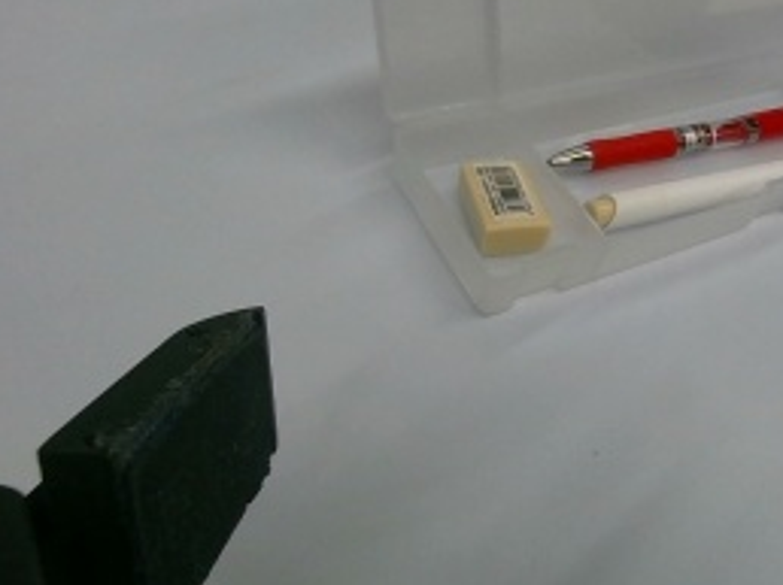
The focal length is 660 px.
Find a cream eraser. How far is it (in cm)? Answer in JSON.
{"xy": [511, 222], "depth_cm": 21.1}
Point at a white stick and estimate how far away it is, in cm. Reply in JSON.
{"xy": [629, 207], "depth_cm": 22.9}
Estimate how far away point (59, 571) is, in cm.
6.4
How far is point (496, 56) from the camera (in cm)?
23.3
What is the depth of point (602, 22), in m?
0.248
